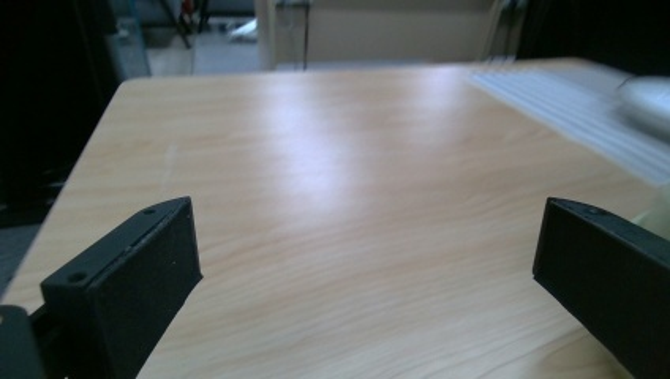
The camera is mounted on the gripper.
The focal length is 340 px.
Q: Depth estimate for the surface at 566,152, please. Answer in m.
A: 0.360 meters
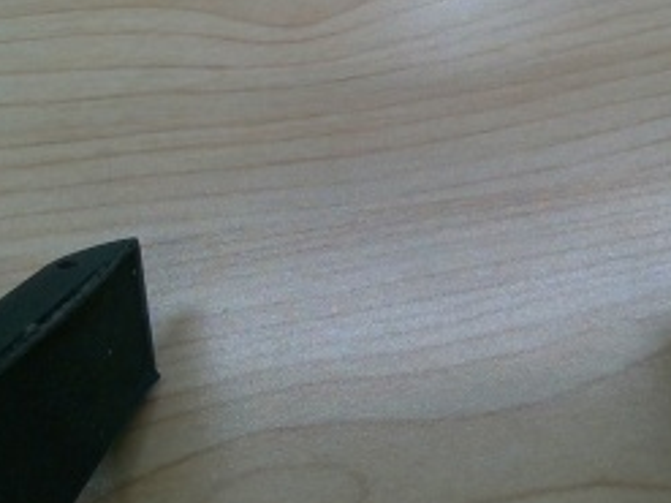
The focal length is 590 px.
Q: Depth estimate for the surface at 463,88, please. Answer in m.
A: 0.121 meters
